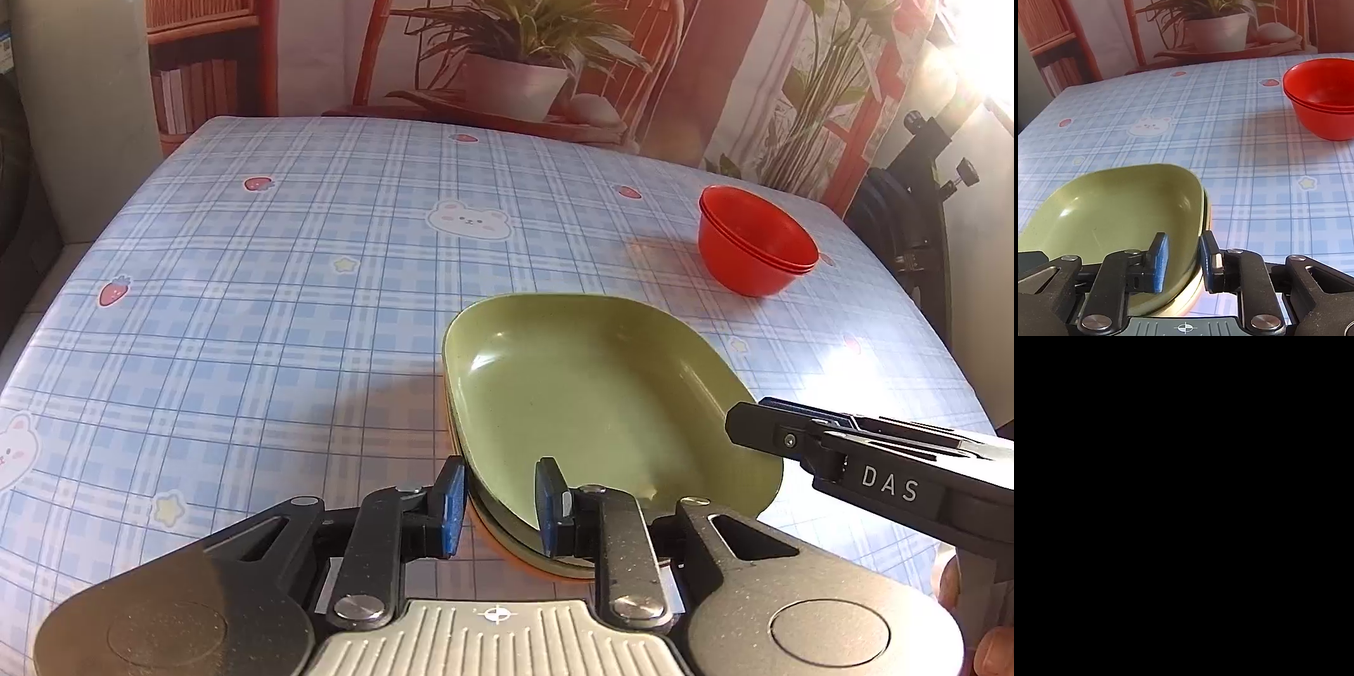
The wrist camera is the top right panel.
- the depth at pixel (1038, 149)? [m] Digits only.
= 0.439
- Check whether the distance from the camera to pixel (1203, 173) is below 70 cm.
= yes
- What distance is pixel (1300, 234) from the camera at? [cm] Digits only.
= 21.4
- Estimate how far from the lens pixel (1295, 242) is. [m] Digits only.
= 0.209
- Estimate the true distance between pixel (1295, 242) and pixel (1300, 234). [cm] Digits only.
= 1.0
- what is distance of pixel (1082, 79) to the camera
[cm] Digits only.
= 71.7
